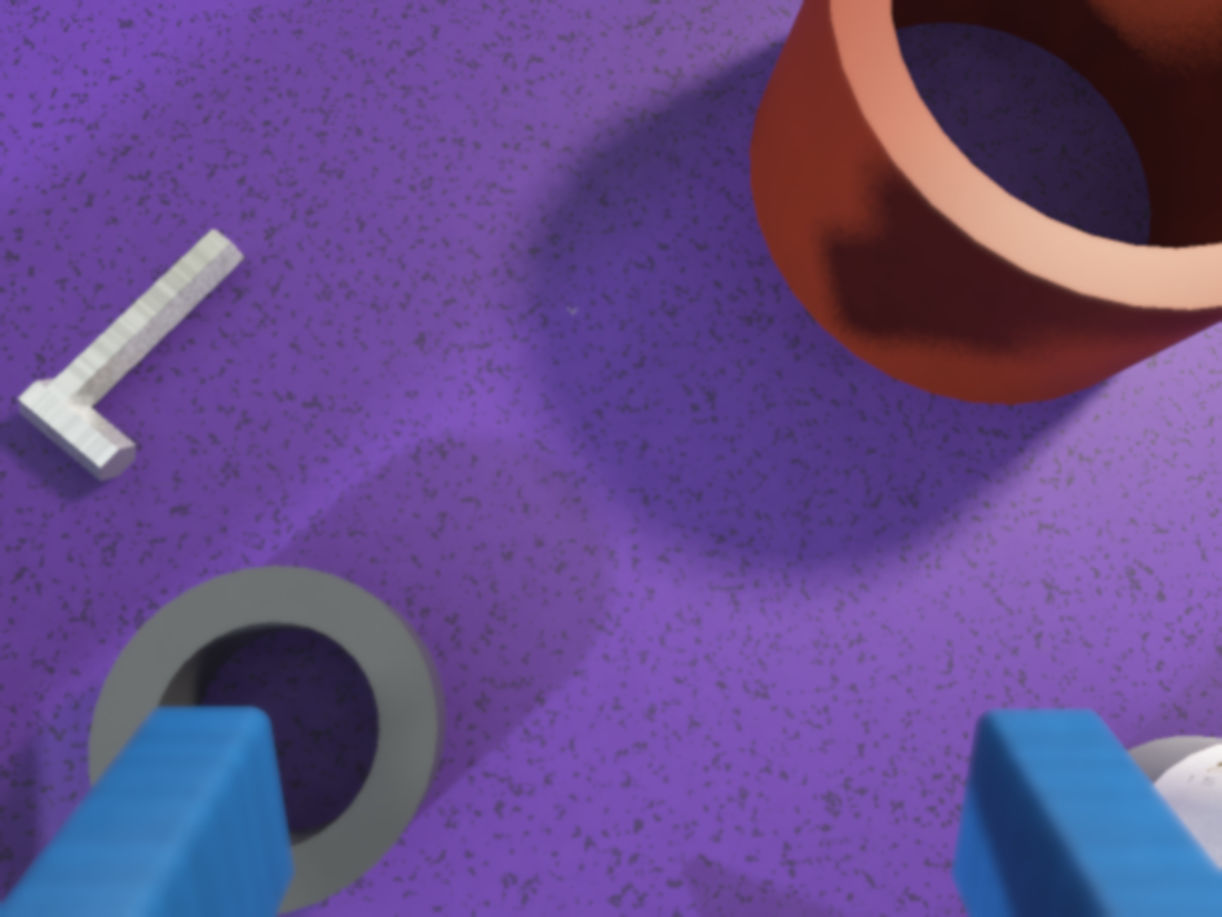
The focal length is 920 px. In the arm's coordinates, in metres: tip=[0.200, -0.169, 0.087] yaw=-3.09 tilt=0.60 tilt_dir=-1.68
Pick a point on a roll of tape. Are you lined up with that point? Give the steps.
Roll of tape: pixel (241, 618)
Going straight down, the gripper lands at: (572, 737)
Error right in the picture ≈ -0.051 m
Error up in the picture ≈ 0.018 m
Picture right, in the arm's axes = (cos(yaw), sin(yaw)) = (cos(-3.09), sin(-3.09)) = (-0.999, -0.052)
Picture up, in the arm's axes = (-sin(yaw), cos(yaw)) = (0.052, -0.999)
Move = error right · picture right + error up · picture up = -0.051 · (-0.999, -0.052) + 0.018 · (0.052, -0.999) = (0.052, -0.015) m
New position = tip + move = (0.200, -0.169) + (0.052, -0.015) = (0.252, -0.184) m
Distance to move = √(0.052² + (-0.015)²) = 0.054 m
Lined up (within 0.02 m)? 0.054 ≥ 0.02, so no
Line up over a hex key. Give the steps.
Hex key: pixel (117, 354)
Going straight down, the gripper lands at: (572, 737)
Error right in the picture ≈ -0.079 m
Error up in the picture ≈ 0.062 m
Picture right, in the arm's axes = (cos(yaw), sin(yaw)) = (cos(-3.09), sin(-3.09)) = (-0.999, -0.052)
Picture up, in the arm's axes = (-sin(yaw), cos(yaw)) = (0.052, -0.999)
Move = error right · picture right + error up · picture up = -0.079 · (-0.999, -0.052) + 0.062 · (0.052, -0.999) = (0.082, -0.058) m
New position = tip + move = (0.200, -0.169) + (0.082, -0.058) = (0.282, -0.227) m
Distance to move = √(0.082² + (-0.058)²) = 0.100 m
Lined up already (within 0.02 m)? 0.100 ≥ 0.02, so no
